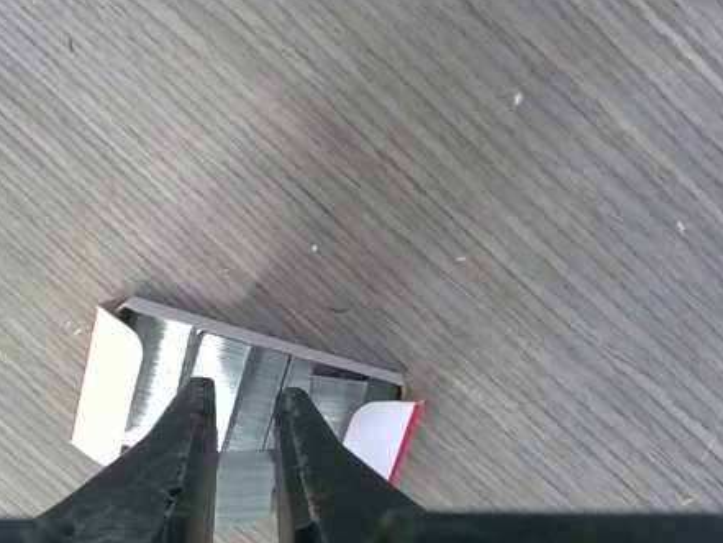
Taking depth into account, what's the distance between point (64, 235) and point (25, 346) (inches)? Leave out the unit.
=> 1.2
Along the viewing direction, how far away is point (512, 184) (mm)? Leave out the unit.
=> 160
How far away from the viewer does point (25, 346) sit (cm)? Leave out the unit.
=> 16.7
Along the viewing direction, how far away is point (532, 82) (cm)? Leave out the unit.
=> 15.5
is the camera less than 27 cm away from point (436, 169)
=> Yes.
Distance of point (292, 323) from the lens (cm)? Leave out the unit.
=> 16.6
